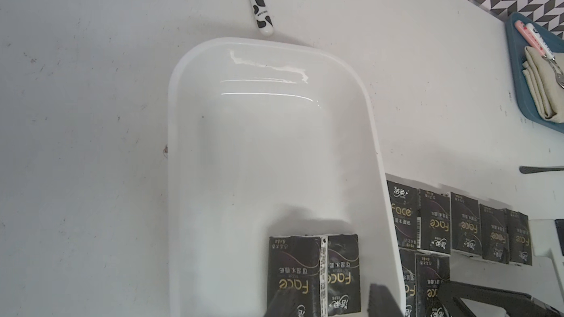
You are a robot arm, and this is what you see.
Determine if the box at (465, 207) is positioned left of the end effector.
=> Nope
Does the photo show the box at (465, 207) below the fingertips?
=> Nope.
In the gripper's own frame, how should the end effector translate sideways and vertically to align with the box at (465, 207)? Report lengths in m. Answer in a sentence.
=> Aligning the claw with the box at (465, 207) in the gripper's frame takes 0.191 m to the right and 0.142 m down.
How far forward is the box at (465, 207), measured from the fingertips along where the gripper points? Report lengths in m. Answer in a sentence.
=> In the pointing direction, the distance still to close between the jaws and the box at (465, 207) is 0.198 m.
